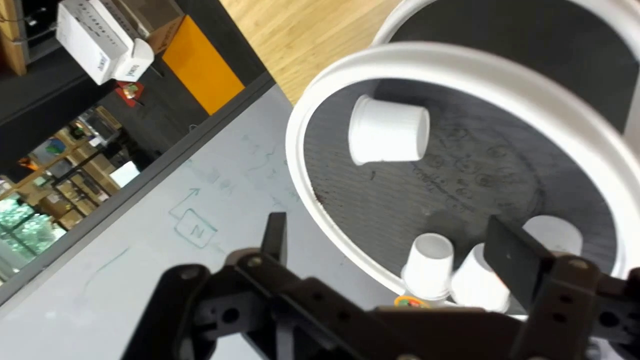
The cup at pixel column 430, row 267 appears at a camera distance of 0.332 meters.
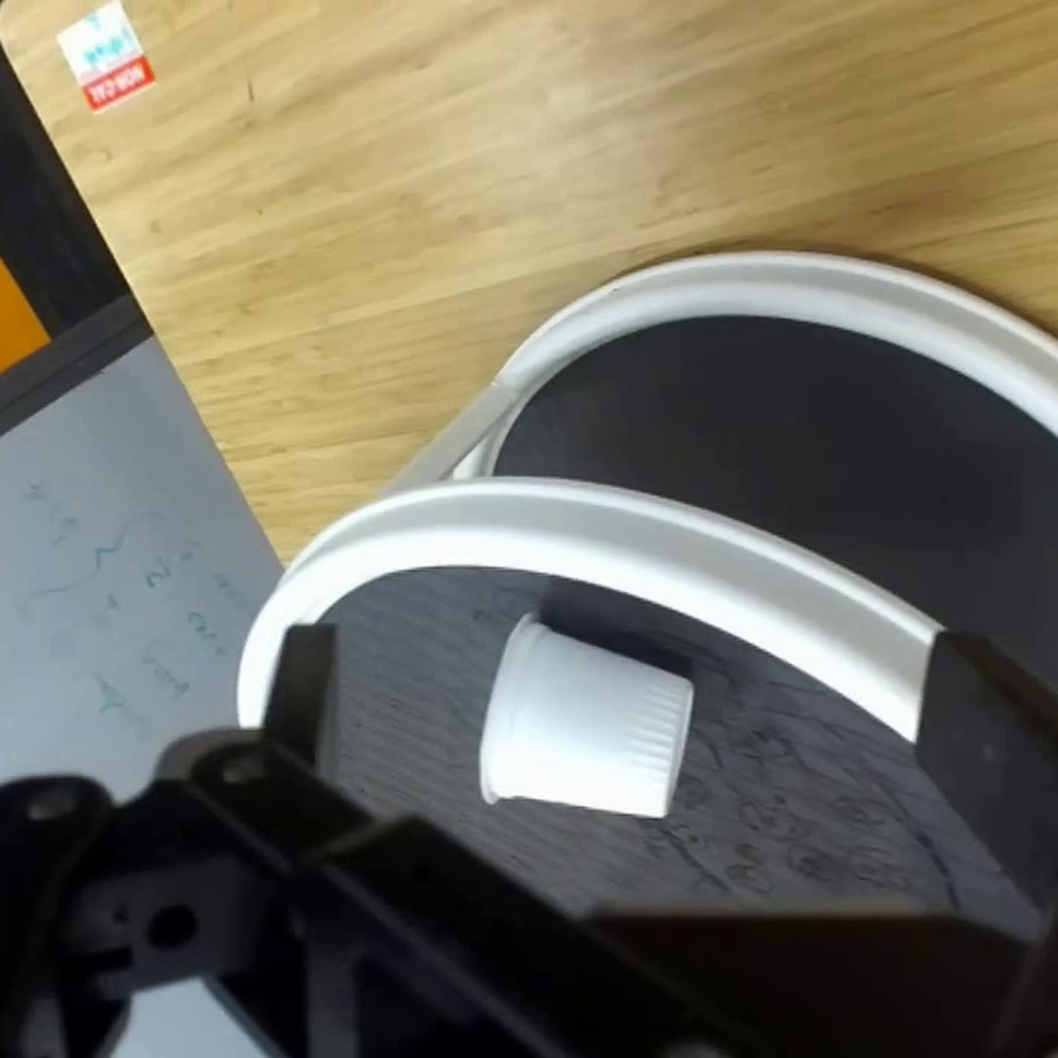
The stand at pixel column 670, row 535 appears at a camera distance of 0.258 meters.
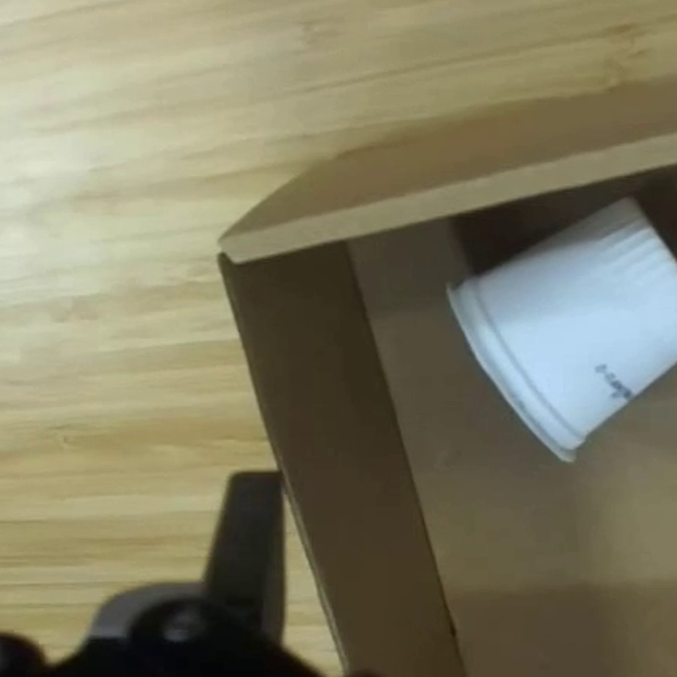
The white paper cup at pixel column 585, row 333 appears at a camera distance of 0.246 meters.
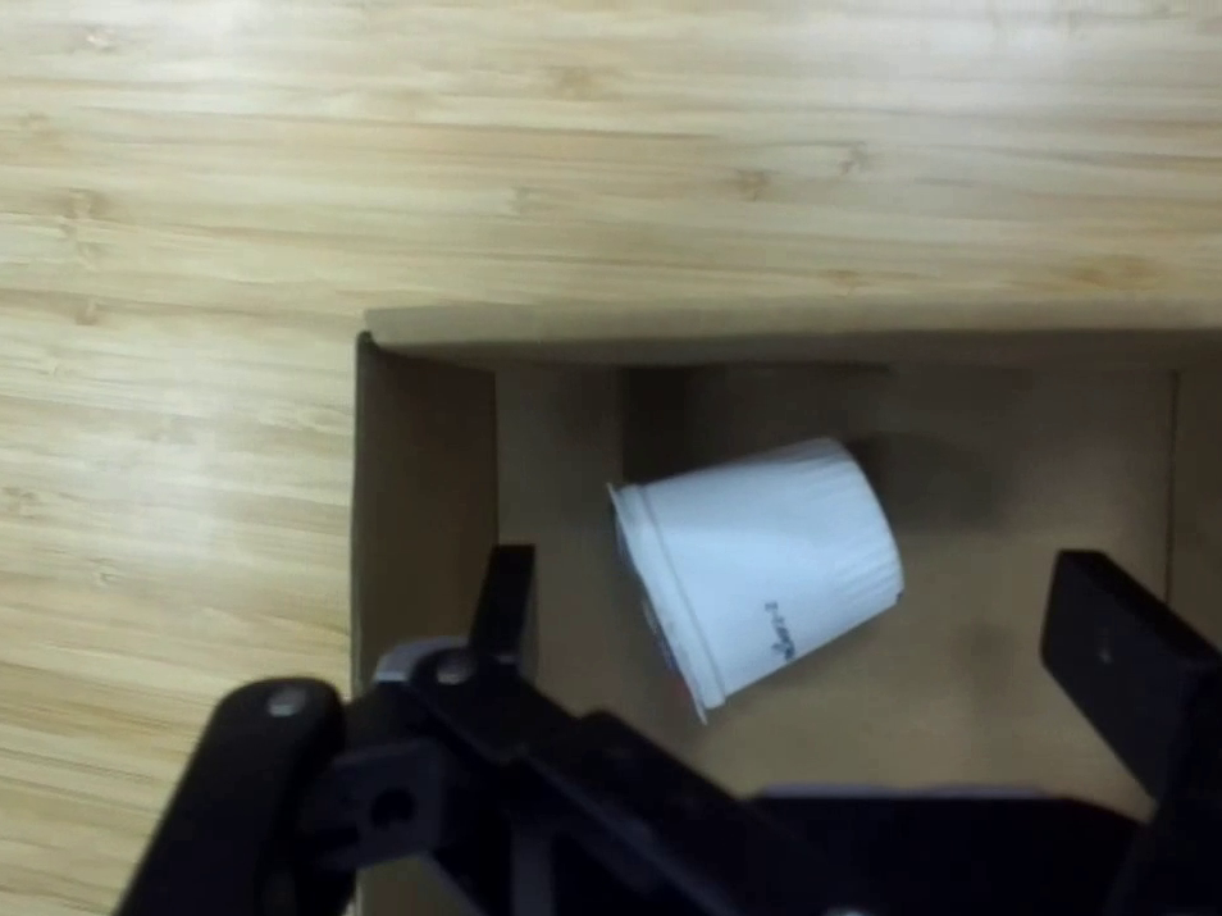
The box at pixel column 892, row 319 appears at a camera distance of 0.131 meters.
